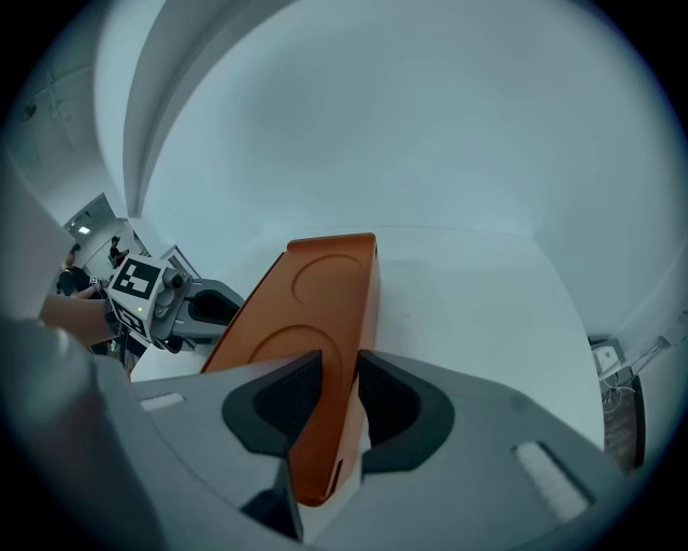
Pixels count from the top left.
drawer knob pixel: drawer knob not visible
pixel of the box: (320,283)
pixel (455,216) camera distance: 304 mm
